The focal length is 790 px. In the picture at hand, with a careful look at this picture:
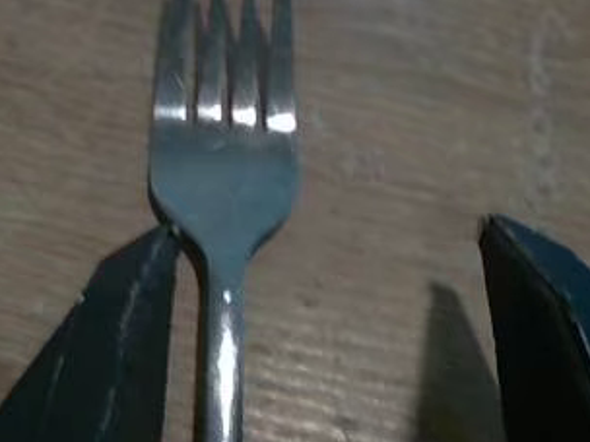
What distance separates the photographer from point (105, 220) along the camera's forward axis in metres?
0.116

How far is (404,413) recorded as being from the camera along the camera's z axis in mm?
110

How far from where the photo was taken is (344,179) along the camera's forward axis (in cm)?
12.6

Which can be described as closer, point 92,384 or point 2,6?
point 92,384

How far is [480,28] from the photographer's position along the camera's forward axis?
0.145m

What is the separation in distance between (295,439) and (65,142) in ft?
0.179

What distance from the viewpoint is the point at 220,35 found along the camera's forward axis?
13.0cm

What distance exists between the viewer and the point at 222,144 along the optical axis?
4.71 inches

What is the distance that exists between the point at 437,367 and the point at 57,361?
5.5cm

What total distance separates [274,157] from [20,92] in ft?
0.135

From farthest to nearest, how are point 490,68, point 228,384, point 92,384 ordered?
point 490,68 > point 228,384 > point 92,384

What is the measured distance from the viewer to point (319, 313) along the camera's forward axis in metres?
0.115

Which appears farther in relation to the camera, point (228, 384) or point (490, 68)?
point (490, 68)

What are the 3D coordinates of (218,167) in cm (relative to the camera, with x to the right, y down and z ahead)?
(-1.1, -0.8, 11.7)

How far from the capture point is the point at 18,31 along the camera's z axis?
0.418 feet

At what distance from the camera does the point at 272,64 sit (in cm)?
12.9

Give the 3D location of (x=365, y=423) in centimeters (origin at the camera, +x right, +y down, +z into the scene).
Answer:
(0.9, 2.6, 10.9)

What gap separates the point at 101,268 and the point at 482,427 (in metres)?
0.055

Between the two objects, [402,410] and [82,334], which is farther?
[402,410]

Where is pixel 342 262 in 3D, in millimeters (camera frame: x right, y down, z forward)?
(7, 6, 120)

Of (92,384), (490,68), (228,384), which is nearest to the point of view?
(92,384)

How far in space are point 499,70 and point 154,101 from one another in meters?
0.061
